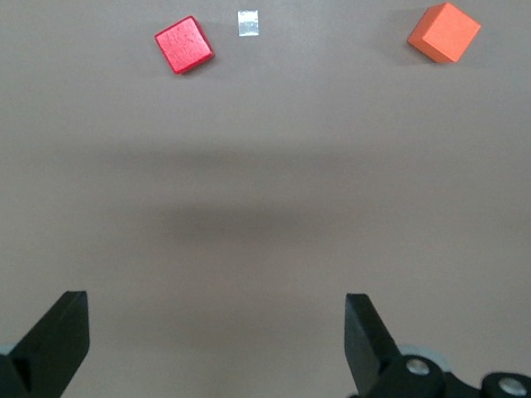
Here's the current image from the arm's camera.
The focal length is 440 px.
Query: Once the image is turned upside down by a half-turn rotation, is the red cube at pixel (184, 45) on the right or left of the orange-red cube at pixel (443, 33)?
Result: Right.
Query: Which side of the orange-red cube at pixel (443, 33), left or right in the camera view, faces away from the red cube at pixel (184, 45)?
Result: Right.
